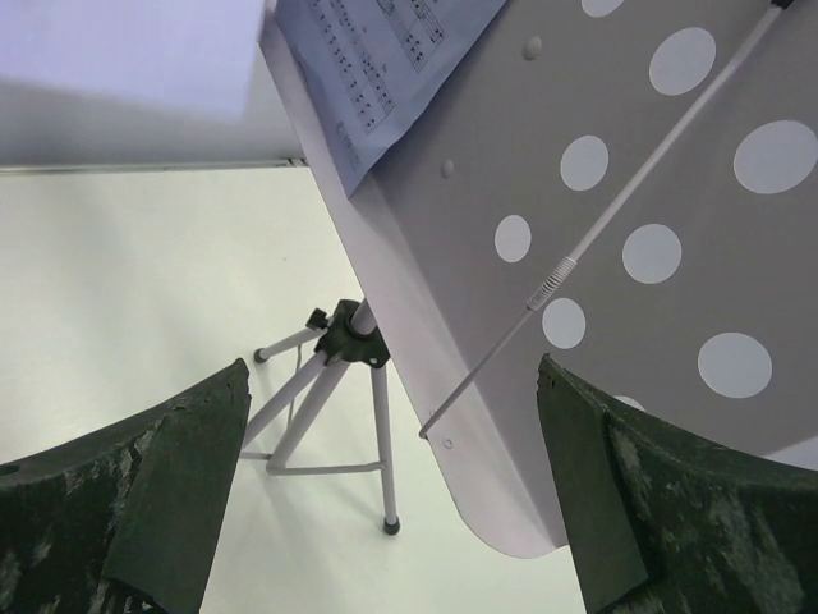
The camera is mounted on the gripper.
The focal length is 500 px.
Ranking the objects by how close they appear to the image's bottom edge, closest first, does the sheet-music page at (376, 58) rank above the silver tripod at (348, 335)?
1. no 2. yes
Answer:
1
If you spun the picture half a turn, which of the sheet-music page at (376, 58) or the silver tripod at (348, 335) would sit lower in the frame?
1. the sheet-music page 2. the silver tripod
Answer:
1
